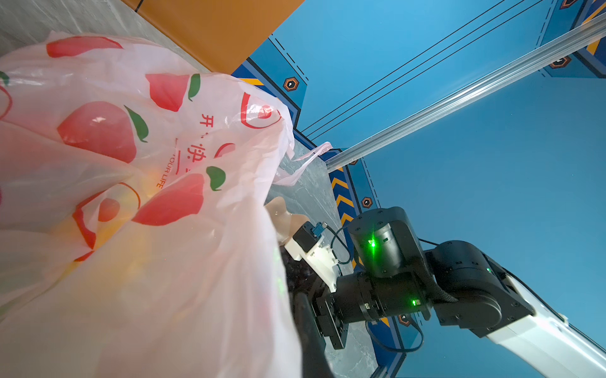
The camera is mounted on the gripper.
(1) Tell me the distance between the camera and the surface at (474, 229). (in cm) Round it. Number only.
Solution: 67
(2) What's the distance to the surface at (461, 52) from the camera position in cm? Round it. Number only.
Solution: 62
(3) Tell me how far it is between the surface at (474, 229) and the surface at (360, 357). (in cm) Round it. Number only.
Solution: 50
